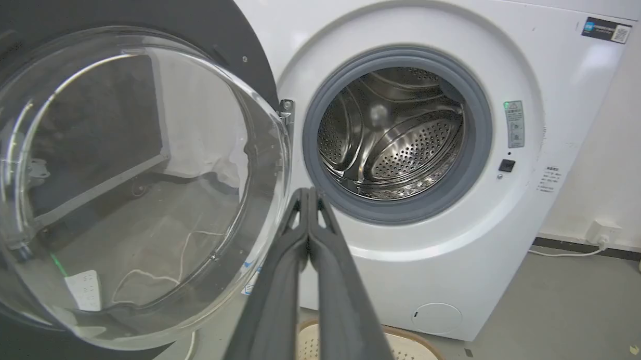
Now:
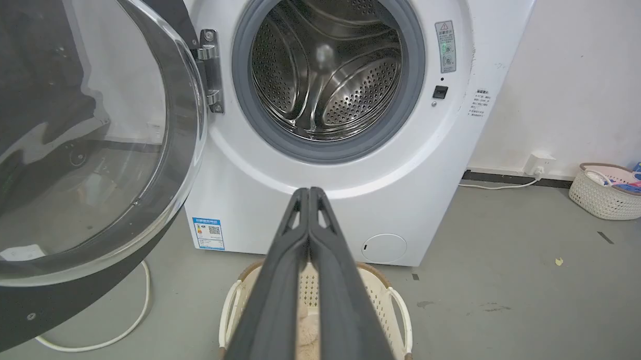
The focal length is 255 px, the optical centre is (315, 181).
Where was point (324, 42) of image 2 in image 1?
[379, 102]
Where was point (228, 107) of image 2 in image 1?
[294, 166]
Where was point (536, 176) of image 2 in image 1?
[601, 245]
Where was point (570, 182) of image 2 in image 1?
[639, 254]
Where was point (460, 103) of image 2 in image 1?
[529, 178]
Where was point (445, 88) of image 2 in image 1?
[512, 162]
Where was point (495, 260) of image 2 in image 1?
[559, 342]
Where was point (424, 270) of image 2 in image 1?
[479, 346]
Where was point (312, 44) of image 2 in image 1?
[366, 104]
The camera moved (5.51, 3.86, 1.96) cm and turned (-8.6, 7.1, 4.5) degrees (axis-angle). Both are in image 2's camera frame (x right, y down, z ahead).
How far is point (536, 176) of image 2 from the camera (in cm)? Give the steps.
Same point in image 1: (601, 245)
Lens distortion: too large to triangulate
Depth by eye ~ 107.8 cm
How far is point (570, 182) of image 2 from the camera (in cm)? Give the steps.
Same point in image 1: (639, 254)
Lens distortion: too large to triangulate
Depth by eye ~ 112.0 cm
